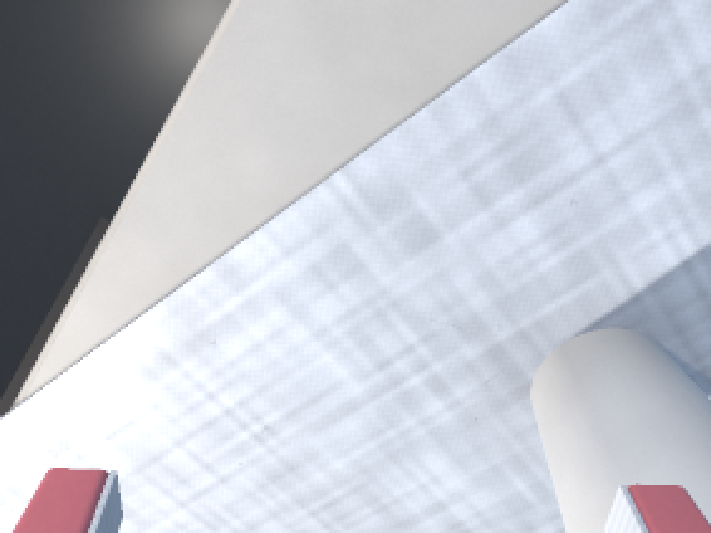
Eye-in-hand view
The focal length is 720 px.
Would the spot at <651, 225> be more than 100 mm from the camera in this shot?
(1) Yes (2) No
(1) Yes
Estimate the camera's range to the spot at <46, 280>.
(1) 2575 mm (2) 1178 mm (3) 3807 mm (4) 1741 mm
(2) 1178 mm
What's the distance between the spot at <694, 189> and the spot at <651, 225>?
15 mm.
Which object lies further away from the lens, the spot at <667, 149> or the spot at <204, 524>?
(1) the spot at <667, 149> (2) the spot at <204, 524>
(2) the spot at <204, 524>
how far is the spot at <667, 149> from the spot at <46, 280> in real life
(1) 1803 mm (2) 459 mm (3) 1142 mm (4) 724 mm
(3) 1142 mm
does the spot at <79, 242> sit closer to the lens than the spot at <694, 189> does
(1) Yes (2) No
(2) No
